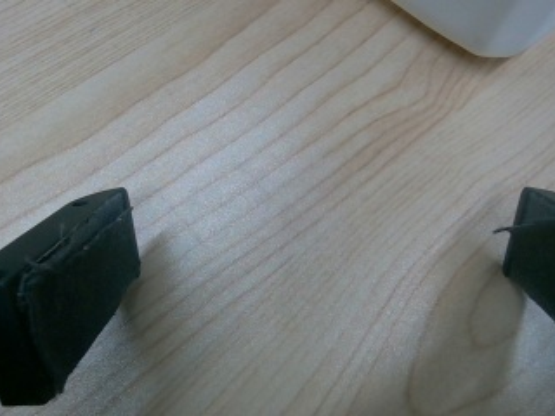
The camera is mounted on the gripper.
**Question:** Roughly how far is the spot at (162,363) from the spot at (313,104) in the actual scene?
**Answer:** 3.4 inches.

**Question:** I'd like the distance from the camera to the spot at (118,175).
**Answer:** 4.4 inches.

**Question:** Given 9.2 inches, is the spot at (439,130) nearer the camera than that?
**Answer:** Yes.

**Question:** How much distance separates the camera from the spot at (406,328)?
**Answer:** 3.7 inches.

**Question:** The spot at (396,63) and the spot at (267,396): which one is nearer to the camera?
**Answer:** The spot at (267,396).

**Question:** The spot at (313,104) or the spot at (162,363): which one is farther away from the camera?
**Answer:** The spot at (313,104).

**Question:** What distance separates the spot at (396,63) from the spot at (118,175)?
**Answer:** 3.9 inches.

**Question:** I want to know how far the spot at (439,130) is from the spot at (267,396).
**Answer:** 3.6 inches.

